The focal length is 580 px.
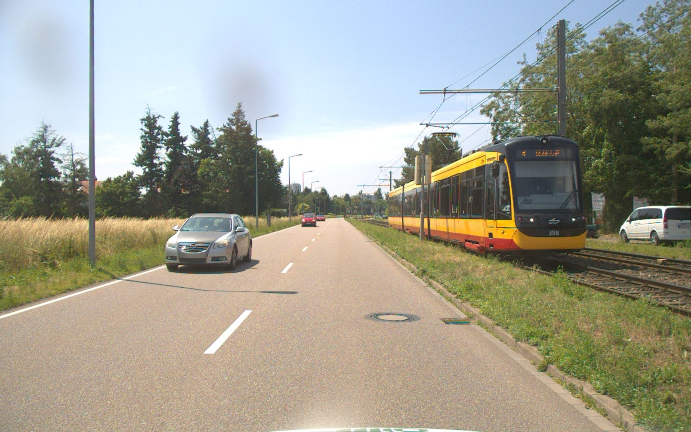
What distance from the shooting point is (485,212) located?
17985 mm

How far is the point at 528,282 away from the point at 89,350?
7495 millimetres

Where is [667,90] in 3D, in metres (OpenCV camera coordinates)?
(18.77, -6.91, 34.50)

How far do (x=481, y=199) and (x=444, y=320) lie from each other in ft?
32.1

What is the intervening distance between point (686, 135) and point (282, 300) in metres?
32.6

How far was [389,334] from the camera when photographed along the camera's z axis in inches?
299

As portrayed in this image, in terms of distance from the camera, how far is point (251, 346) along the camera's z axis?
22.4ft

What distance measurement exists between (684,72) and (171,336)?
32262 millimetres

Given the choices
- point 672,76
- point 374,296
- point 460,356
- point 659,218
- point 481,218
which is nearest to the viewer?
point 460,356

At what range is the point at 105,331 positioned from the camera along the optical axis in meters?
7.74

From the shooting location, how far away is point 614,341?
607 cm

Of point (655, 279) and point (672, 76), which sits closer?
point (655, 279)

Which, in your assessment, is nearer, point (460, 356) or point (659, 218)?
point (460, 356)

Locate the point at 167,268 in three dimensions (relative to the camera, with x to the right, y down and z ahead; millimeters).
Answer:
(-5191, 1511, 16440)

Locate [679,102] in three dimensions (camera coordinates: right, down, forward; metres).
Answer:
(18.15, -5.83, 32.15)

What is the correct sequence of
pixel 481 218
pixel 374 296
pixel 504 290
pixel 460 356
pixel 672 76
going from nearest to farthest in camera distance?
1. pixel 460 356
2. pixel 504 290
3. pixel 374 296
4. pixel 481 218
5. pixel 672 76

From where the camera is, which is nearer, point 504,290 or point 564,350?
point 564,350

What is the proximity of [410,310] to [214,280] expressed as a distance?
226 inches

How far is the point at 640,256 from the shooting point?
19288mm

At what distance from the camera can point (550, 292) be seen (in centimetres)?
942

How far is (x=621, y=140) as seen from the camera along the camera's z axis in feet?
117

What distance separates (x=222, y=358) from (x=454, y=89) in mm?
25747

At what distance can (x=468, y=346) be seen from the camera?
274 inches
